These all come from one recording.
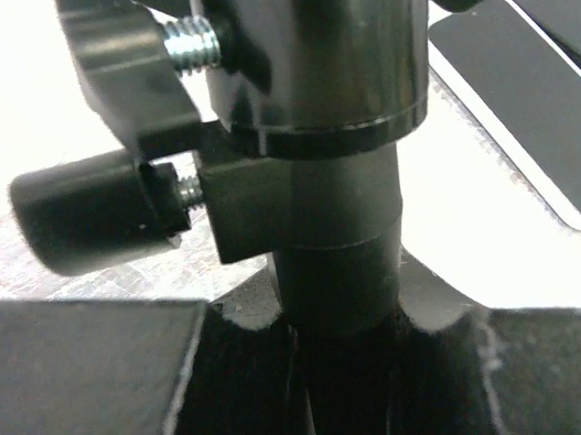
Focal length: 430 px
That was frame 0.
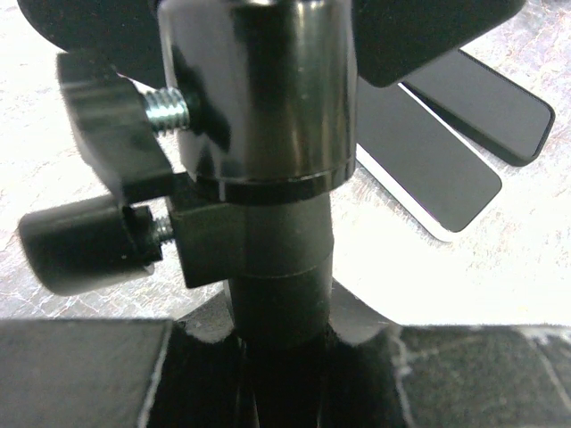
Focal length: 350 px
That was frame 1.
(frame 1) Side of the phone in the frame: right.
